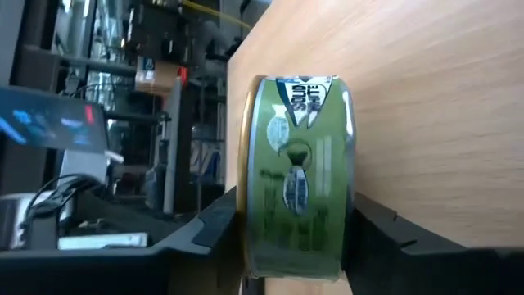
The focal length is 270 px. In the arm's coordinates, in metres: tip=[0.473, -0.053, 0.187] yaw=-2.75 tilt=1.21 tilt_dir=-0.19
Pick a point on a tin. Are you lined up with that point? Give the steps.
Tin: pixel (298, 180)
Going straight down, the gripper lands at: (377, 193)
Gap right in the image: about 0.030 m (as if seen from straight overhead; perspective puts the point's pixel left of the landing spot)
Gap up in the image: about 0.003 m
Image right, in the arm's axes = (cos(yaw), sin(yaw)) = (cos(-2.75), sin(-2.75)) = (-0.924, -0.382)
Image up, in the arm's axes = (-sin(yaw), cos(yaw)) = (0.382, -0.924)
Move = gap right * image right + gap up * image up = 0.030 * (-0.924, -0.382) + 0.003 * (0.382, -0.924) = (-0.027, -0.014) m
Goal = tip + move = (0.473, -0.053) + (-0.027, -0.014) = (0.446, -0.067) m
Length of the move = sqrt((-0.027)^2 + (-0.014)^2) = 0.030 m
Lined up (within 0.02 m)? 0.030 >= 0.02, so no
